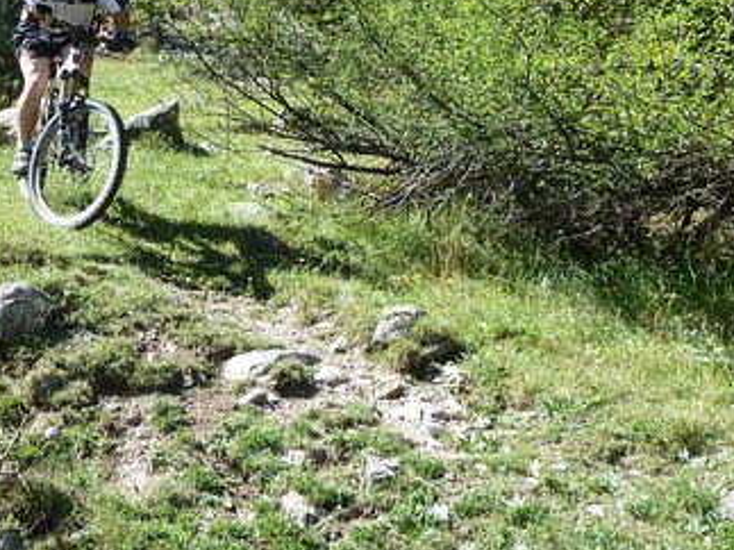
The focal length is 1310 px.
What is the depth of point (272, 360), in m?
4.59
